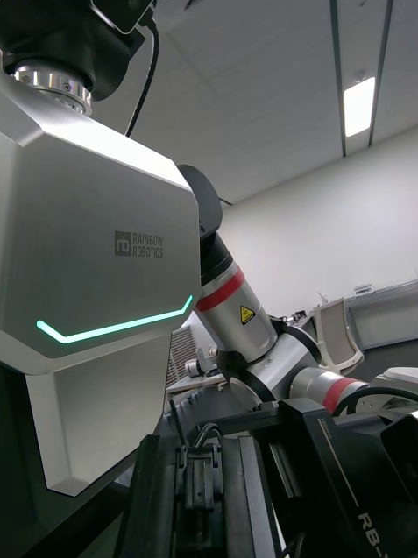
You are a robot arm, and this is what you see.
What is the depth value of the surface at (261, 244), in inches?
roughly 222.8 inches
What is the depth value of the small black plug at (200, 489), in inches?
roughly 3.4 inches
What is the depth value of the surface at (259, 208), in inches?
roughly 223.4 inches
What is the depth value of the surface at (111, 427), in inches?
roughly 9.6 inches
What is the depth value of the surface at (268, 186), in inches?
roughly 215.6 inches
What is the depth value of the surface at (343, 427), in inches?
roughly 9.0 inches
